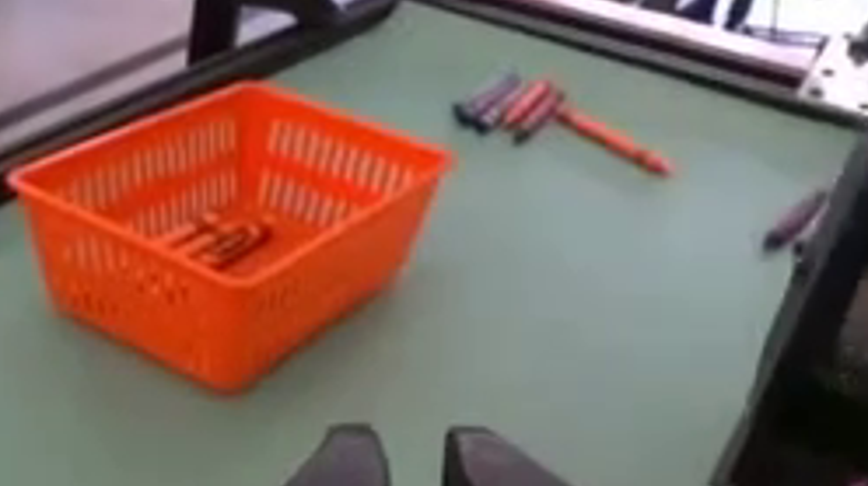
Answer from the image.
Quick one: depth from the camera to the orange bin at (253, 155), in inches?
It's roughly 20.7 inches from the lens.
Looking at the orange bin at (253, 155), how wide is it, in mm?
Roughly 173 millimetres.
